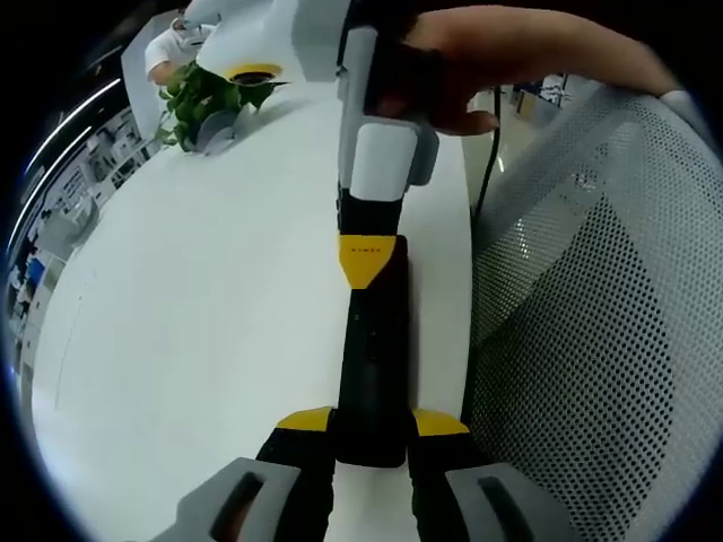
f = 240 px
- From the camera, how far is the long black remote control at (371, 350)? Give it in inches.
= 4.9
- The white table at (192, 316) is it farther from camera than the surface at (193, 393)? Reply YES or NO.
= YES
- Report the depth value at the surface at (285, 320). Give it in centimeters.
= 15.4
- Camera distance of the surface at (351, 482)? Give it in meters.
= 0.098
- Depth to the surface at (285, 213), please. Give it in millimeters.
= 215
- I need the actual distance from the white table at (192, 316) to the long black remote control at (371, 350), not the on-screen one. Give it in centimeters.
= 15.2
